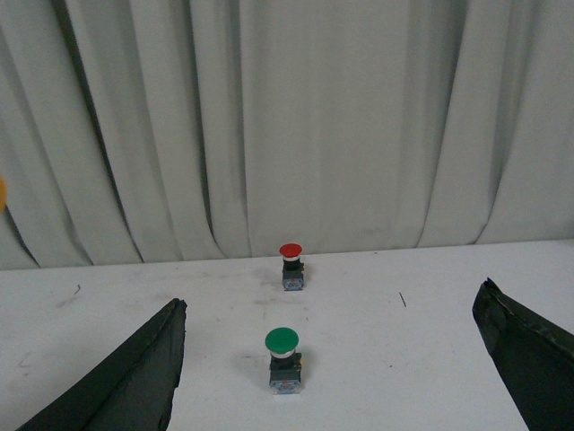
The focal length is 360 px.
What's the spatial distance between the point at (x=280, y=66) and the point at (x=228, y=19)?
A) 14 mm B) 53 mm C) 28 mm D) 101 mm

D

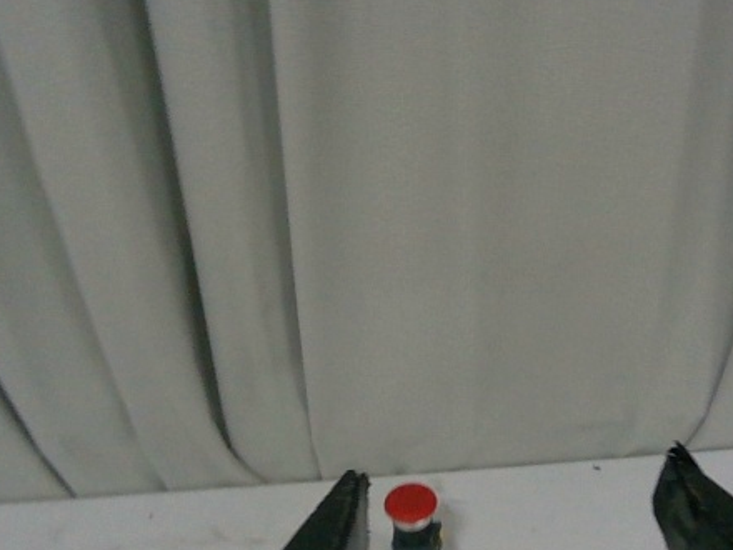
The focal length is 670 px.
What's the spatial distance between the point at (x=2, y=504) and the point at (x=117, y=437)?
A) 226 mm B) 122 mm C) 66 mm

B

